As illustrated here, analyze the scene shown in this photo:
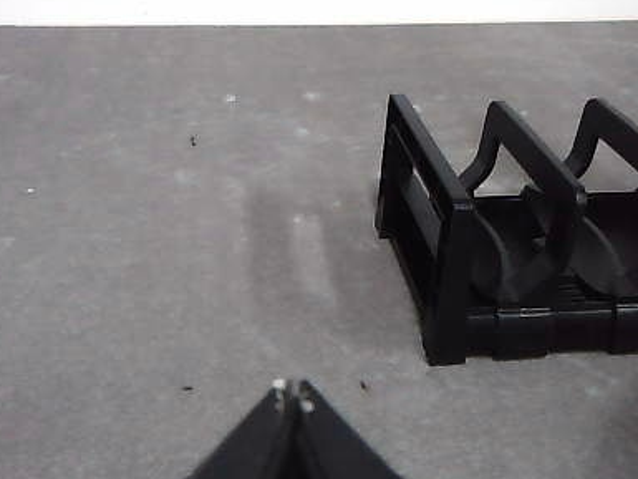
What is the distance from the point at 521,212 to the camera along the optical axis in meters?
0.413

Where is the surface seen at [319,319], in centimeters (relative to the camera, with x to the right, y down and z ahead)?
(0.0, 3.7, 34.7)

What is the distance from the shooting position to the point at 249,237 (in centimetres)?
40.5

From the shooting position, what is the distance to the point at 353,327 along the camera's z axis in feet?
1.127

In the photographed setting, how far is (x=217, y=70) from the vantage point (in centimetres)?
63.3

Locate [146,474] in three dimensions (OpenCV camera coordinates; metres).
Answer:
(-0.061, 0.083, 0.263)

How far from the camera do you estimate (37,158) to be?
1.555 feet

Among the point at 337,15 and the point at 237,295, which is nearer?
the point at 237,295

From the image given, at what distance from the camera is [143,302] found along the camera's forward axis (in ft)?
1.150

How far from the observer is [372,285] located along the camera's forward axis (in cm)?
37.2

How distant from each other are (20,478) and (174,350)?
8.3 cm

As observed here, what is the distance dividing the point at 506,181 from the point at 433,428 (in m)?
0.225

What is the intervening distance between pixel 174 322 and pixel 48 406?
0.069 m

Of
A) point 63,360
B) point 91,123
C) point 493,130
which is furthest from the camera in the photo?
point 91,123

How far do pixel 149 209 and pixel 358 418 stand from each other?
0.636 ft

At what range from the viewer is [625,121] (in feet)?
1.208

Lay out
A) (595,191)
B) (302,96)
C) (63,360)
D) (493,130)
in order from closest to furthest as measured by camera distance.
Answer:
1. (63,360)
2. (493,130)
3. (595,191)
4. (302,96)

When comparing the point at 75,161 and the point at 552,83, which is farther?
the point at 552,83

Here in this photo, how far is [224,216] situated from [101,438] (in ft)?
0.566

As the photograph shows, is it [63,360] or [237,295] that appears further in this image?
[237,295]

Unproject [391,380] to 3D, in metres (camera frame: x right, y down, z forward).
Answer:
(0.030, 0.059, 0.314)

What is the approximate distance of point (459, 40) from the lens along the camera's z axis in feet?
2.392

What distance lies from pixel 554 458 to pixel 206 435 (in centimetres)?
13.0
